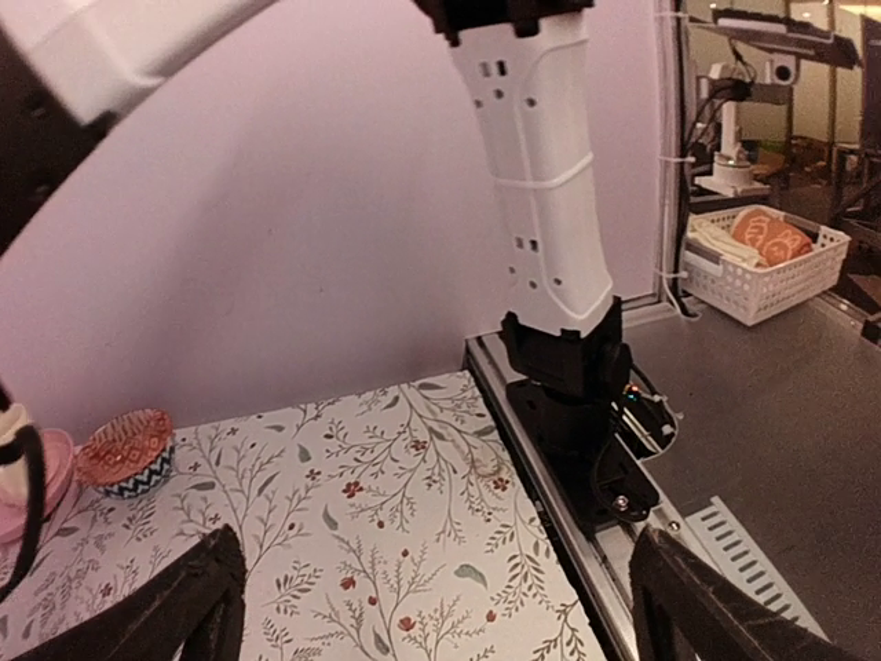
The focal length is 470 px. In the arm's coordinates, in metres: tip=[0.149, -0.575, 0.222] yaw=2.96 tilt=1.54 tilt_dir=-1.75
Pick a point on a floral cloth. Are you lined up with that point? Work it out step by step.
Floral cloth: at (380, 512)
Where the gripper would land if lowered straight down: below the picture
Error right in the picture ~ -0.076 m
Error up in the picture ~ 0.193 m
Picture right, in the arm's axes = (cos(yaw), sin(yaw)) = (cos(2.96), sin(2.96)) = (-0.984, 0.181)
Picture up, in the arm's axes = (-sin(yaw), cos(yaw)) = (-0.181, -0.984)
Move = error right * picture right + error up * picture up = -0.076 * (-0.984, 0.181) + 0.193 * (-0.181, -0.984) = (0.040, -0.204) m
New position = tip + move = (0.149, -0.575) + (0.040, -0.204) = (0.189, -0.779) m
Length of the move = sqrt(0.040**2 + (-0.204)**2) = 0.208 m
Lined up (within 0.02 m)? 0.208 >= 0.02, so no
